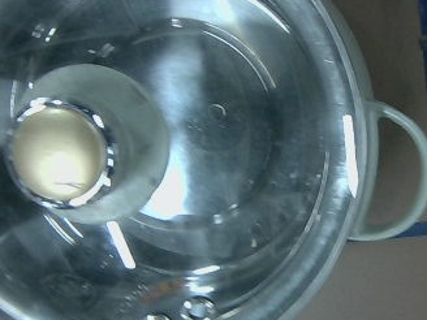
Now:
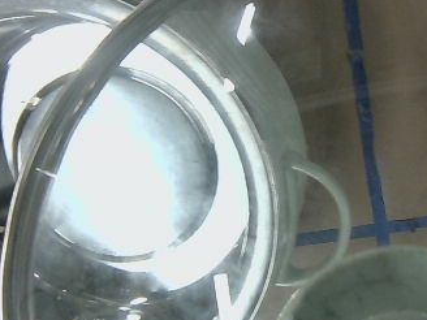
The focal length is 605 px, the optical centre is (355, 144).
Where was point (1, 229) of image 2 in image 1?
hidden
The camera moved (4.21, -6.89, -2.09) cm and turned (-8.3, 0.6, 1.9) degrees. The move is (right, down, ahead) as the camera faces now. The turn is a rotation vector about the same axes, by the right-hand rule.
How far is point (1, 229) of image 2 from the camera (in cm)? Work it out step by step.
In image 1: hidden, so can't triangulate
Depth by eye ≈ 39.3 cm
